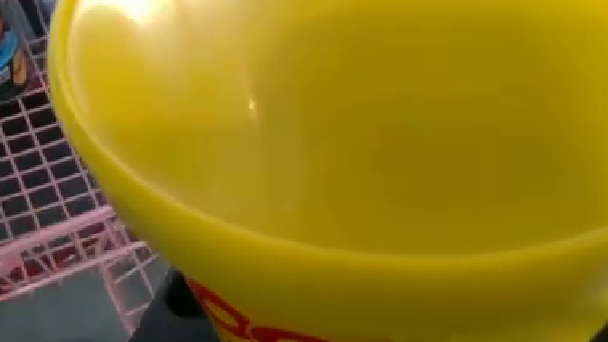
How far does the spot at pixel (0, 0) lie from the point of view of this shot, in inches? approximately 17.8 in
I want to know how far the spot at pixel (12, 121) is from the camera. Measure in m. approximately 0.528 m
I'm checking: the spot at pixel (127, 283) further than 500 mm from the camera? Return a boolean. true
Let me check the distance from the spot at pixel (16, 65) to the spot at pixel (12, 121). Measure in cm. approximately 6.0 cm
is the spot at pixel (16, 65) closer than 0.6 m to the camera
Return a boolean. true
